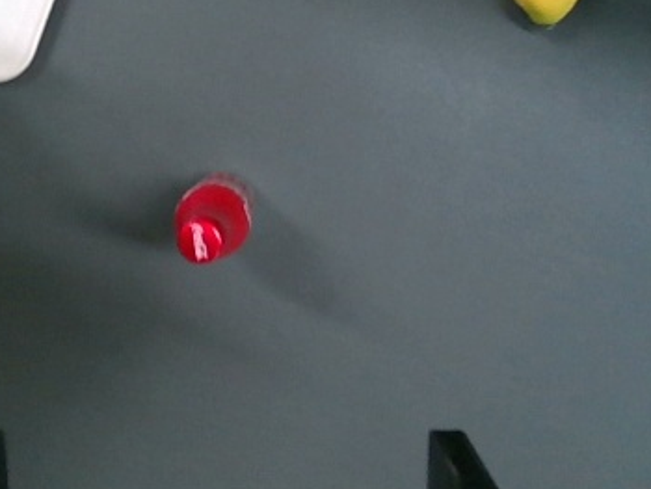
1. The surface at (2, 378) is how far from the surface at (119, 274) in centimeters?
14.3 cm
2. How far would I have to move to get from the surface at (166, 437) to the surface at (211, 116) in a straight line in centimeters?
28.7 cm
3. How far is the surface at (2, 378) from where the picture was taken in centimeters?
61.6 cm
